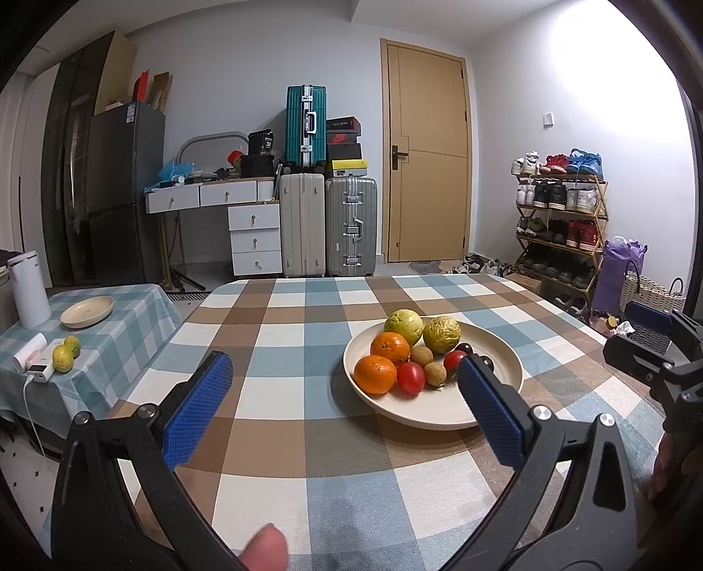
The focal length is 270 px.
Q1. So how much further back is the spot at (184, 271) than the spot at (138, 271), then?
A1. about 2.0 ft

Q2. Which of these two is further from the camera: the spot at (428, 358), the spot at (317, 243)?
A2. the spot at (317, 243)

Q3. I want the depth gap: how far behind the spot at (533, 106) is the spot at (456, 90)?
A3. about 2.4 ft

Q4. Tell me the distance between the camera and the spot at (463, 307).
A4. about 1.7 ft

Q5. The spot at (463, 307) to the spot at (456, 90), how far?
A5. about 10.1 ft

